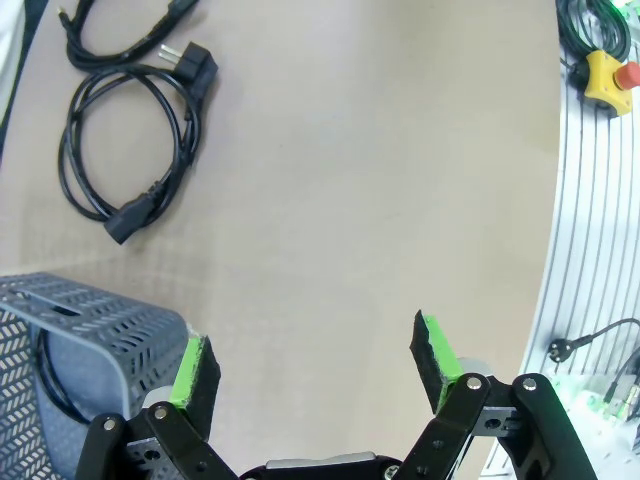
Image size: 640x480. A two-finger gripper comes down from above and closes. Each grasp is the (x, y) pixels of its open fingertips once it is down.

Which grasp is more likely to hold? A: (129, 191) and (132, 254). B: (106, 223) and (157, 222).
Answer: A

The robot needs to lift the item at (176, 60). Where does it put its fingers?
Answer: [[149, 114], [179, 47]]

